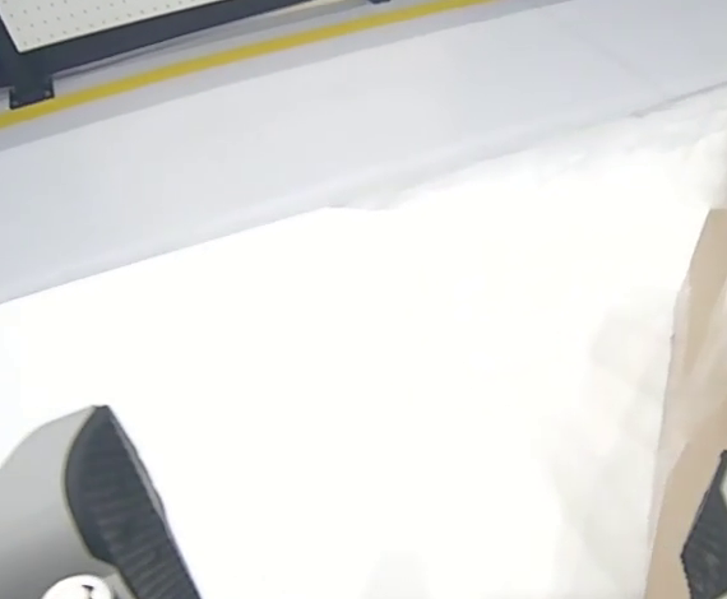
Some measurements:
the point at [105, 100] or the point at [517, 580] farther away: the point at [105, 100]
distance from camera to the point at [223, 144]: 5.9 ft
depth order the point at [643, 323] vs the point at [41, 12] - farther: the point at [41, 12]
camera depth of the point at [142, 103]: 6.6 ft
